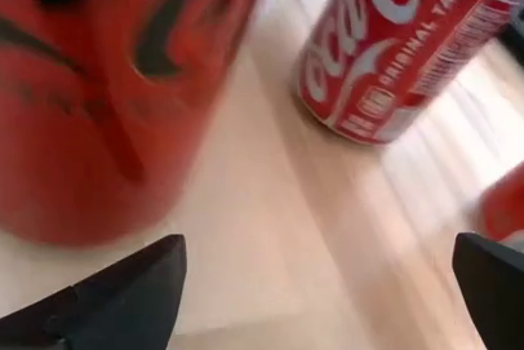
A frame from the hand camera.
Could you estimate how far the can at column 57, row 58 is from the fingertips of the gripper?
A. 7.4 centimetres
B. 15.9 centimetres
A.
